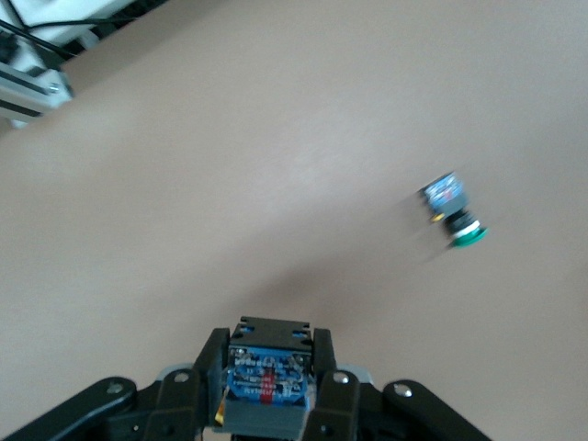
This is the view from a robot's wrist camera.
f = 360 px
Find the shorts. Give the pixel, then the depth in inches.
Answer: Not found.
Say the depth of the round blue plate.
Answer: Round blue plate not found.
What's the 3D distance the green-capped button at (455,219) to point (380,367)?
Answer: Around 7.7 inches.
